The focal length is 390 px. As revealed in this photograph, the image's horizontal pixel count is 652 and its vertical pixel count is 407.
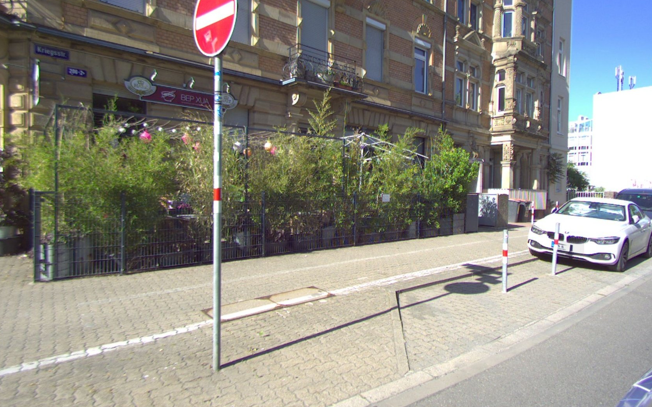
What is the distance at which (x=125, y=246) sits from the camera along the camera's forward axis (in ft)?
21.1

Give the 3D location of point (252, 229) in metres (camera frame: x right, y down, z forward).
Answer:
(-1.47, 0.50, 7.83)

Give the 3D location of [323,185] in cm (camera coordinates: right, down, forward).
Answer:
(-6, -41, 900)

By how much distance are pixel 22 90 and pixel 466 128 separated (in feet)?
53.2

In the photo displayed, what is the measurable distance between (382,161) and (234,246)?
4853 mm

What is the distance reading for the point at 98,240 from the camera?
6.39 meters

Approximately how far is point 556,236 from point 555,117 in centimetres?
2038

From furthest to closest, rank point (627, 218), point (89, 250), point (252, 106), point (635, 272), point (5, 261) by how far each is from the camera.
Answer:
point (252, 106) → point (627, 218) → point (635, 272) → point (5, 261) → point (89, 250)

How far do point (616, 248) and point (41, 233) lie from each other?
10189 millimetres

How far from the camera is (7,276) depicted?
592cm

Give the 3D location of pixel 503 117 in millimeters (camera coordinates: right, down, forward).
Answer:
(9263, -4312, 19826)

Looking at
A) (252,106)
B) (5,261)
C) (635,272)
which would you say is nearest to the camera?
(5,261)

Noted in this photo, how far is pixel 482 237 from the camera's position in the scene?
448 inches

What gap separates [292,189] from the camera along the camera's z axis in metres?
8.27

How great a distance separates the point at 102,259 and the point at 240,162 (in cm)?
280

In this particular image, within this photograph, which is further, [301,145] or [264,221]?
[301,145]

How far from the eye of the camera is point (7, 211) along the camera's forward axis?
25.1 feet

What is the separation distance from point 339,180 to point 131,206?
4.58 metres

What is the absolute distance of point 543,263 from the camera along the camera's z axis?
8.21m

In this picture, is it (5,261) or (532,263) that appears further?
(532,263)

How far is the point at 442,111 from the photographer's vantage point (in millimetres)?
16734

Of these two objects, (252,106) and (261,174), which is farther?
(252,106)

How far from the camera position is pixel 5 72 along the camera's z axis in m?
7.89
